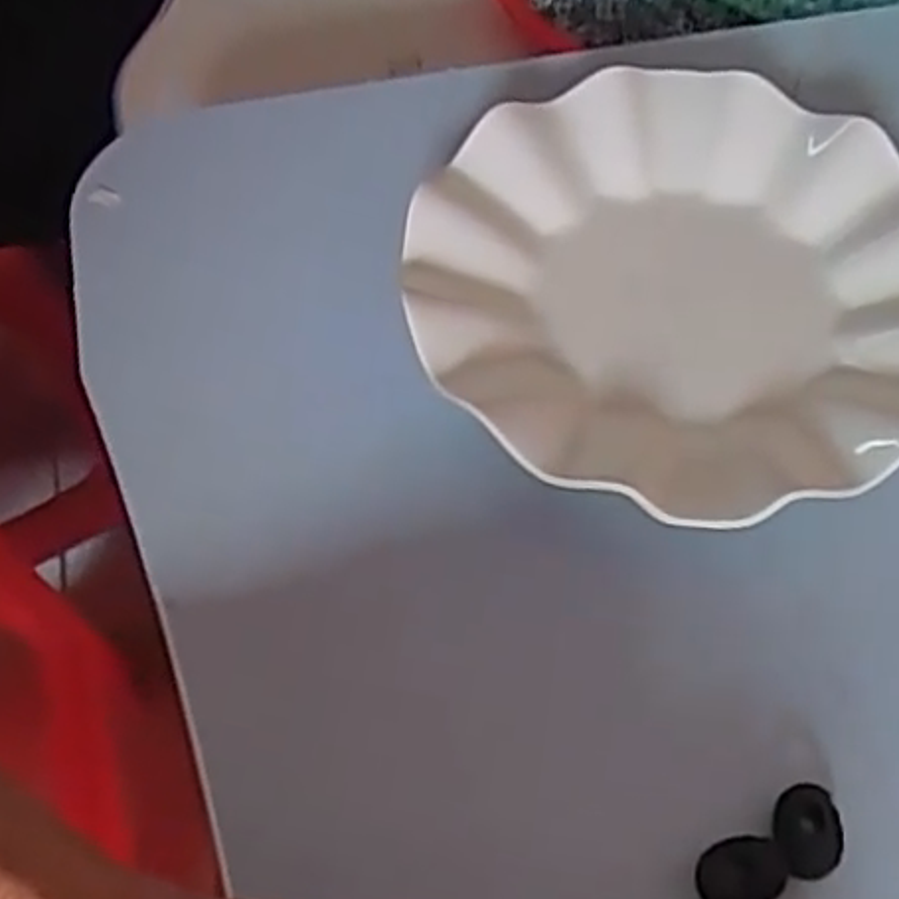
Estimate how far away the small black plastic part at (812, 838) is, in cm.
30.5
